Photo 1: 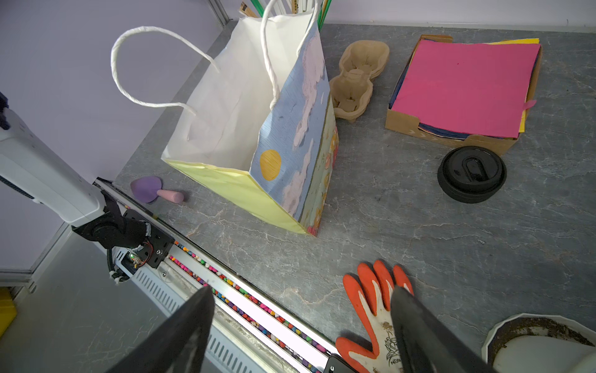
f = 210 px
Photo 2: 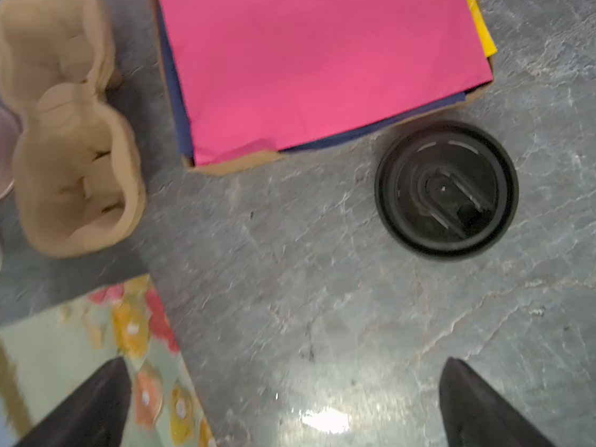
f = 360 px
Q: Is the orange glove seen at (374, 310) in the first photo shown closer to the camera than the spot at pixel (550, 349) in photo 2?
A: Nope
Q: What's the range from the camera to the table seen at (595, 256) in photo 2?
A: 0.263 m
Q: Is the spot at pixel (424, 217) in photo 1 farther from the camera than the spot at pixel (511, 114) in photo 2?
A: Yep
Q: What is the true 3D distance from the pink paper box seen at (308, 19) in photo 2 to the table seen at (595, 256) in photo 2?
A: 0.252 m
